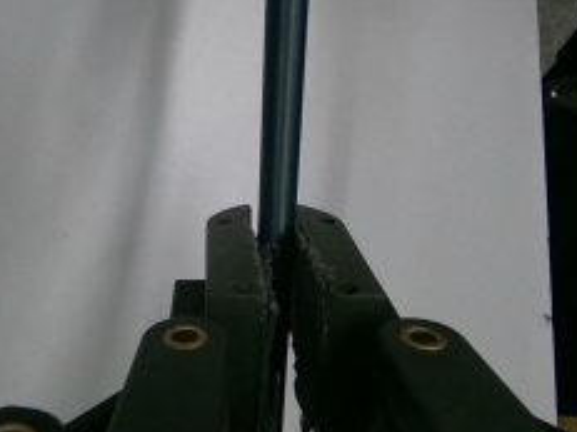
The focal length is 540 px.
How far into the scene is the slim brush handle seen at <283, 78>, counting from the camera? 8.6 centimetres.
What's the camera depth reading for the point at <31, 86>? 16.1 centimetres.
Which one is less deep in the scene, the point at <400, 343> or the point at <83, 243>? The point at <400, 343>.
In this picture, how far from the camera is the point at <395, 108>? 18.9 centimetres.
